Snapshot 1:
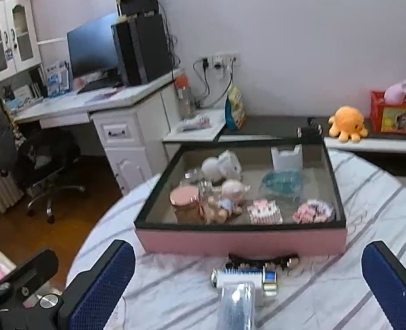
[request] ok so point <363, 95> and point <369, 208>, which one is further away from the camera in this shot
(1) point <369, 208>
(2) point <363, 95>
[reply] (2) point <363, 95>
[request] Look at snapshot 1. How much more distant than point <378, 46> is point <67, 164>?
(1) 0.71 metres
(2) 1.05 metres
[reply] (1) 0.71 metres
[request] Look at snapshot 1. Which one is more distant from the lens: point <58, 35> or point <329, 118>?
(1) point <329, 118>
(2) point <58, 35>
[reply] (2) point <58, 35>
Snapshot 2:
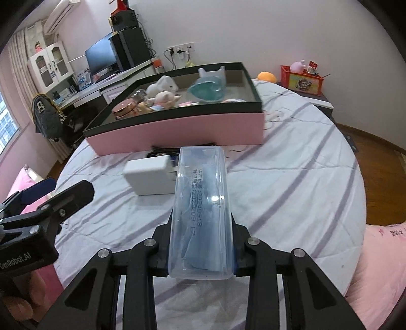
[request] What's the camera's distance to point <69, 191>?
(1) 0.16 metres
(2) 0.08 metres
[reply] (2) 0.08 metres
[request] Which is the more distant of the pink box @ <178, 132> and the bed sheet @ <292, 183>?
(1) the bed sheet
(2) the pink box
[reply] (2) the pink box
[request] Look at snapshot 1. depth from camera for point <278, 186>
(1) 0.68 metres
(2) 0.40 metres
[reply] (2) 0.40 metres
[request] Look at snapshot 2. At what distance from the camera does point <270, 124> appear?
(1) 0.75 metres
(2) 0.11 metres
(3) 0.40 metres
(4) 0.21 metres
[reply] (4) 0.21 metres
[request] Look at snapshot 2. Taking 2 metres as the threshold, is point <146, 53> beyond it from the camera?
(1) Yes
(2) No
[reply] (2) No
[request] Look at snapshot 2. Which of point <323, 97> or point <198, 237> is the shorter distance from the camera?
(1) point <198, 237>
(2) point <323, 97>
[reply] (1) point <198, 237>
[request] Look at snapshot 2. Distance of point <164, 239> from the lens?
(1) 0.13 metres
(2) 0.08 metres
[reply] (2) 0.08 metres
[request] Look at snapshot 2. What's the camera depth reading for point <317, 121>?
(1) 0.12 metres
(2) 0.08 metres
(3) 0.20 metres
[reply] (3) 0.20 metres
